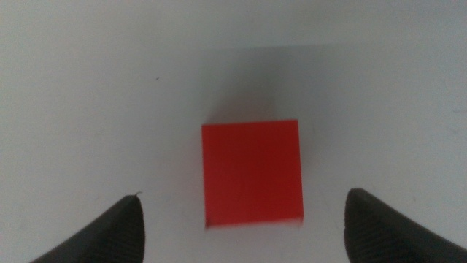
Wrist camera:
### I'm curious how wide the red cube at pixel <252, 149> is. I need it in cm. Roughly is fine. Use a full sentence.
Side to side, the width of the red cube at pixel <252, 149> is about 5 centimetres.

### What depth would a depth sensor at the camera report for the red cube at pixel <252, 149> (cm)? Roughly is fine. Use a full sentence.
The red cube at pixel <252, 149> has a depth from the camera of 16 centimetres.

